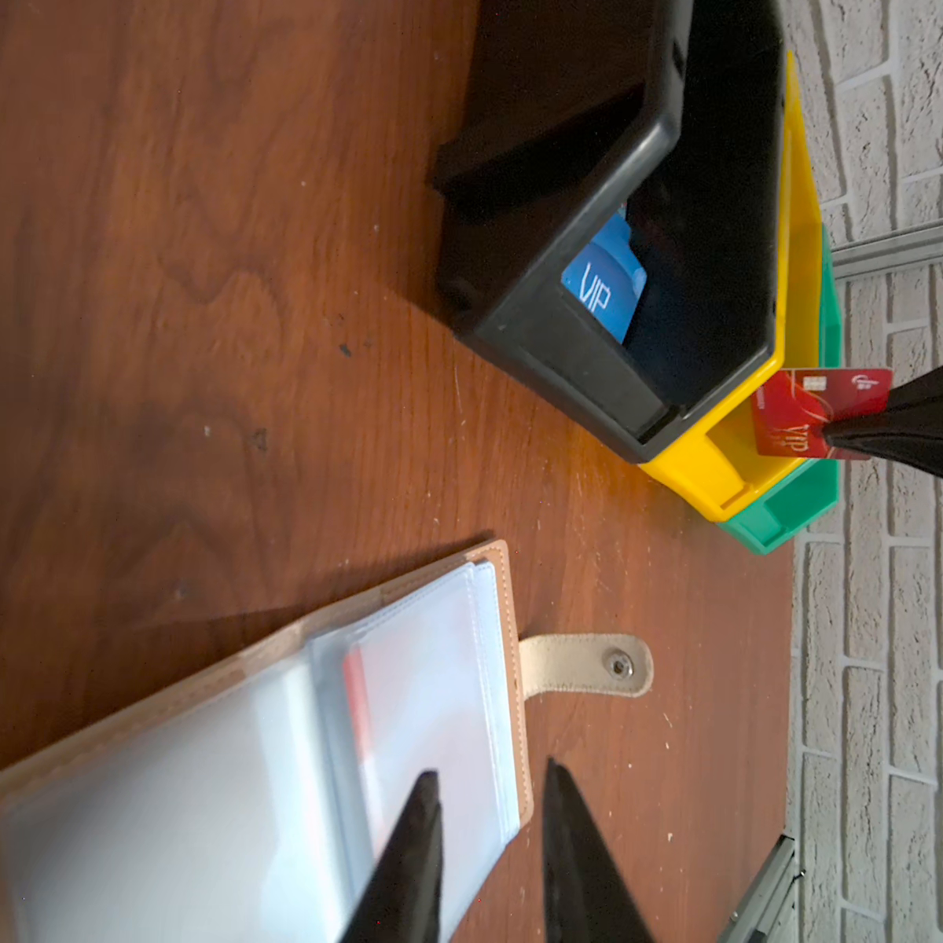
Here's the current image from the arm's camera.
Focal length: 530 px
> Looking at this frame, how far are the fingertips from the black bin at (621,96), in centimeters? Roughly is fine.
Roughly 14 cm.
